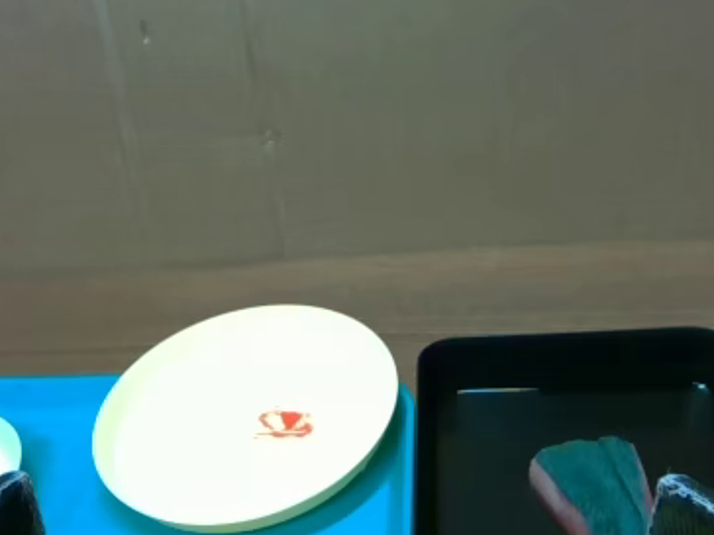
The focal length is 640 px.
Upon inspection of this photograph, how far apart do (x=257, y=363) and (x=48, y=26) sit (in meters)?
0.399

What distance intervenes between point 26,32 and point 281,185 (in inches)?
11.11

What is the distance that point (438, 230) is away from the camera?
0.630 metres

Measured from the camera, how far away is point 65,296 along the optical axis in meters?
0.634

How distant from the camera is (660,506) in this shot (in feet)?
0.304

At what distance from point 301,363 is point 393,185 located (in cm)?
24.3

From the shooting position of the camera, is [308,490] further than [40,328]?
No

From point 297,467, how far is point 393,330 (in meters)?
0.175

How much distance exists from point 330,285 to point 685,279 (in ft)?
0.987

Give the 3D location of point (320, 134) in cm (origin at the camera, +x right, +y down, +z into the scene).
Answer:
(-3.5, -12.6, 60.6)

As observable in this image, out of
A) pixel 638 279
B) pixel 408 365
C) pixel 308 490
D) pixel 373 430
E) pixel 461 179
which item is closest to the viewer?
pixel 308 490

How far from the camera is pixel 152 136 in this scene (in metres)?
0.626

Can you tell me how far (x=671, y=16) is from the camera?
53.1 centimetres

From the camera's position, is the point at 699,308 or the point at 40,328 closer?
the point at 699,308

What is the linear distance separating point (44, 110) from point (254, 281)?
0.273m

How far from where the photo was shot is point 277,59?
1.914 ft

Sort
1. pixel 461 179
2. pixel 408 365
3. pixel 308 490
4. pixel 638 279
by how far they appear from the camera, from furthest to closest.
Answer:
pixel 461 179, pixel 638 279, pixel 408 365, pixel 308 490

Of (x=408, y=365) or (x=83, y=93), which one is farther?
(x=83, y=93)

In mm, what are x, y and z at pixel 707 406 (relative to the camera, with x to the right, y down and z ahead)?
(203, 81, 371)

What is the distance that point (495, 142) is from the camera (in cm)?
58.9

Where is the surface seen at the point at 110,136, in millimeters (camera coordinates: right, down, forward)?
(-246, -131, 631)

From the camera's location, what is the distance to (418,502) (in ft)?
1.026

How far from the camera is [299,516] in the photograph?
332 mm
